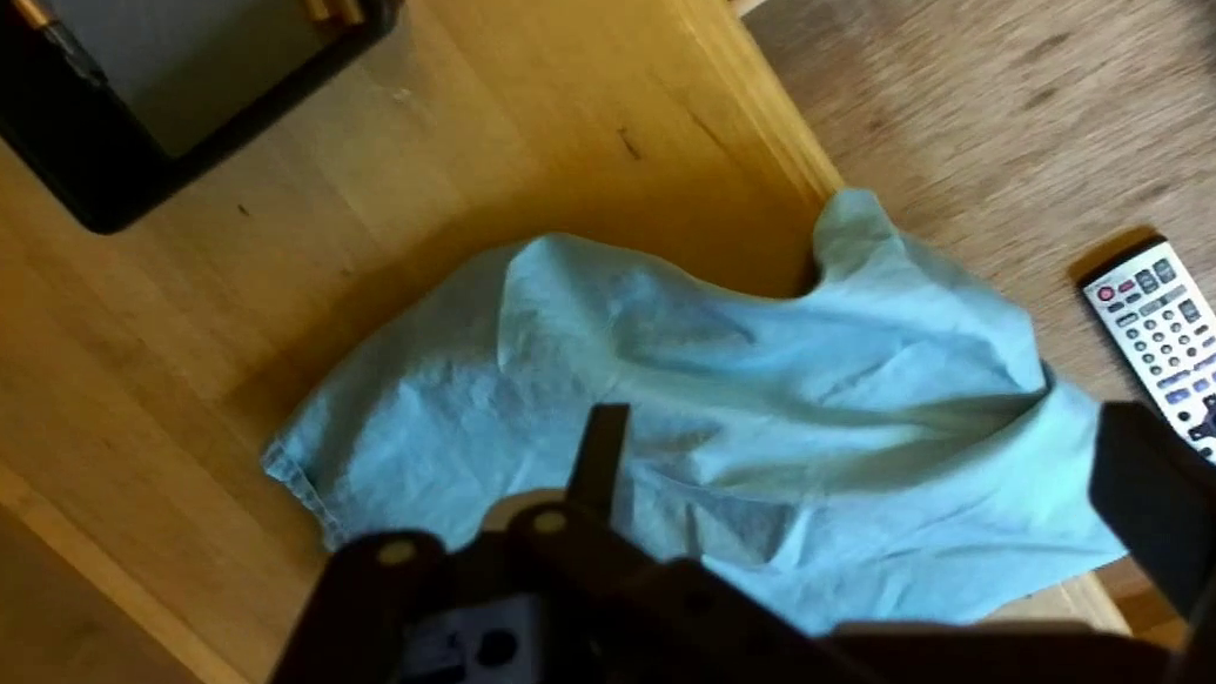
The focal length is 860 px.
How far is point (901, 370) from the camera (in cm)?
33.0
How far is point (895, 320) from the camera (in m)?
0.303
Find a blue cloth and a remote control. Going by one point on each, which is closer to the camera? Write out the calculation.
Blue cloth: at (859, 454), depth ≈ 33.9 cm
Remote control: at (1141, 292), depth ≈ 47.5 cm
Depths: 33.9 < 47.5
Answer: blue cloth
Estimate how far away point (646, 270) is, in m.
0.326
